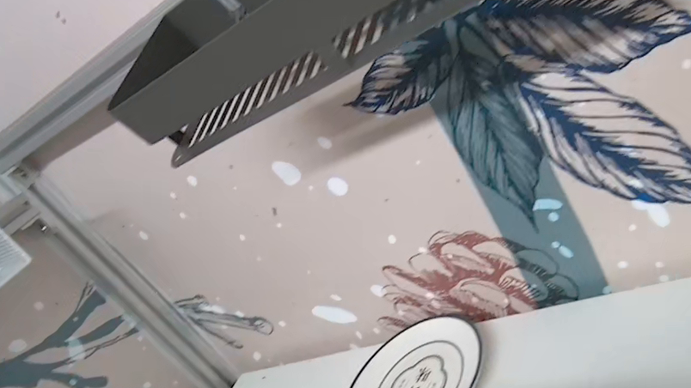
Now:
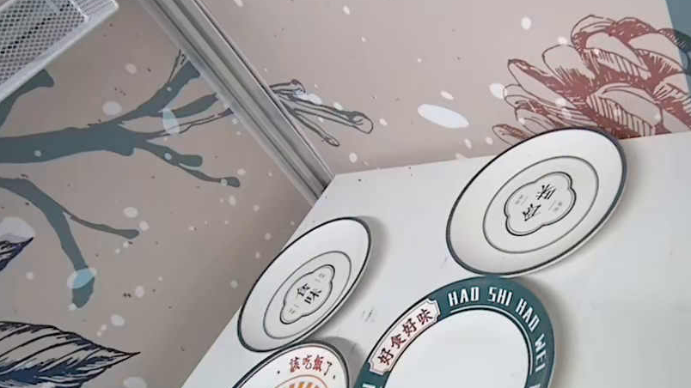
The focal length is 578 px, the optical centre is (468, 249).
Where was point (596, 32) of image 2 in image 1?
[446, 242]
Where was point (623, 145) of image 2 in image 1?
[480, 327]
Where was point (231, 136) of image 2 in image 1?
[136, 353]
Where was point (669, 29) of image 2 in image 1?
[500, 238]
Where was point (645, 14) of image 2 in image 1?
[479, 228]
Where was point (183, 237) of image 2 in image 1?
out of view
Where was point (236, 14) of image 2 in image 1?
[142, 246]
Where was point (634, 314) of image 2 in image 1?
out of view
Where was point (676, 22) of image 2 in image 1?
[504, 233]
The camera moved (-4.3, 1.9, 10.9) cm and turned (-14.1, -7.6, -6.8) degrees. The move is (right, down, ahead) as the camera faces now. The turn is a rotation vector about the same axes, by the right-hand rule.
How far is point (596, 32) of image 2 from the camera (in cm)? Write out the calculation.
In image 1: (446, 242)
Lens distortion: small, but non-square pixels can throw off triangulation
Depth ~ 51.3 cm
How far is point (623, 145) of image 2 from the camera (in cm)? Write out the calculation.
In image 1: (480, 327)
Lens distortion: small, but non-square pixels can throw off triangulation
Depth ~ 54.8 cm
